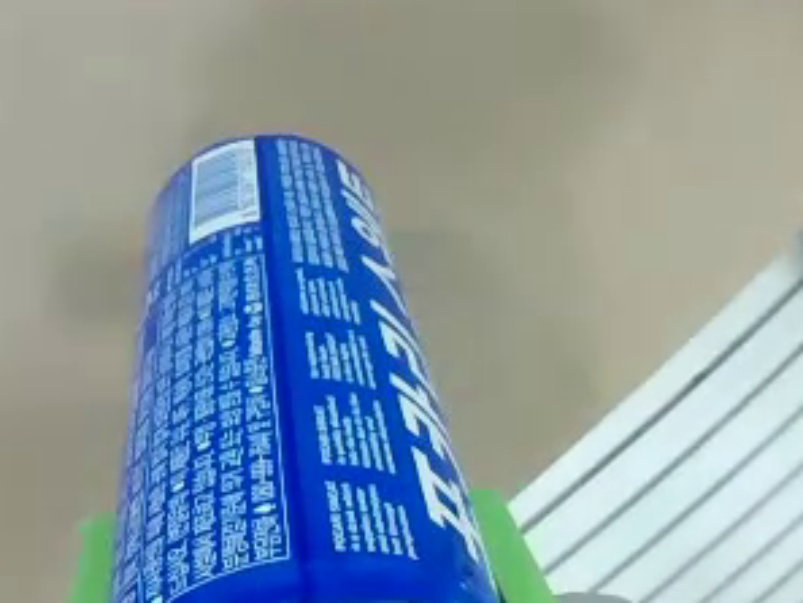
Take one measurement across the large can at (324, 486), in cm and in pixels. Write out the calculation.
Real size ≈ 4.4 cm
Opposite edges: (119, 509), (457, 472)
Apparent size = √((457 - 119)² + (509 - 472)²) = 340 px
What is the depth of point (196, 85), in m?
0.260
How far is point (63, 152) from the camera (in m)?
0.264
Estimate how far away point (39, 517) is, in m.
0.297
